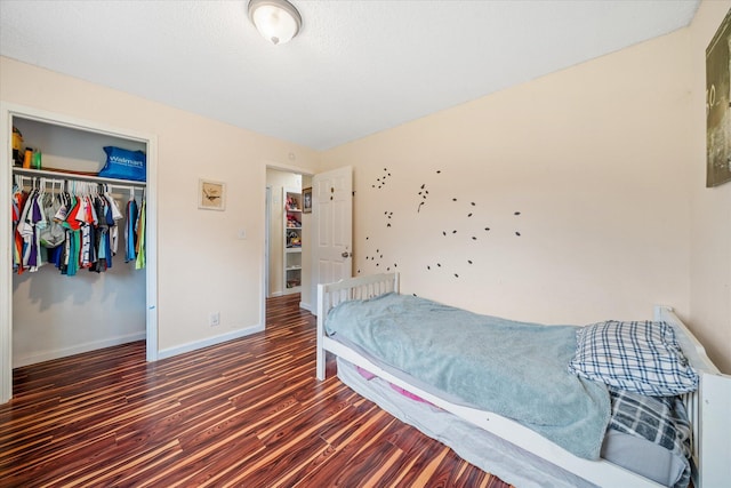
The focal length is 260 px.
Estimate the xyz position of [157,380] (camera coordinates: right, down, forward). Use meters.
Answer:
(-1.69, 1.10, 2.10)

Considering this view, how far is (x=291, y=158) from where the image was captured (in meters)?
3.43

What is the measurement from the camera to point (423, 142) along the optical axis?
2.63 m

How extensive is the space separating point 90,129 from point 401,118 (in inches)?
107

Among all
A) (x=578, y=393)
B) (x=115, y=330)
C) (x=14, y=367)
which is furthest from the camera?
(x=115, y=330)

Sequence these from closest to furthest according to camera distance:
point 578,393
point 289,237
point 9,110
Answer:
point 578,393 < point 9,110 < point 289,237

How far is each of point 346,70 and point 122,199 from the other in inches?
104

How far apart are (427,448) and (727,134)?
6.57 feet

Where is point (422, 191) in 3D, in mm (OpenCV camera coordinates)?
(576, -536, 2646)

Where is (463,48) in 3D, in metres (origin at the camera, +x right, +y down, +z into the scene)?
(0.63, -1.26, 1.68)

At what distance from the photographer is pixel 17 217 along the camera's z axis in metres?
2.02

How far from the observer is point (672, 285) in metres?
1.53

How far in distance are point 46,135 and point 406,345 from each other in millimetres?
3580

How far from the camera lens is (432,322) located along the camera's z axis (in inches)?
76.4

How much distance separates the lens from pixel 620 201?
65.5 inches

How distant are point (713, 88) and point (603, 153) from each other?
535 millimetres

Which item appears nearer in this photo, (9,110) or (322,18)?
(322,18)

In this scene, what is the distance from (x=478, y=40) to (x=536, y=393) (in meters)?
1.97

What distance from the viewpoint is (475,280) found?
2277 millimetres

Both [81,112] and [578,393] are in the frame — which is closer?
[578,393]

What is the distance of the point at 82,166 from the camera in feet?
8.23

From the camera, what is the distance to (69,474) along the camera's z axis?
1.26 metres

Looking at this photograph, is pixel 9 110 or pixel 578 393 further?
pixel 9 110
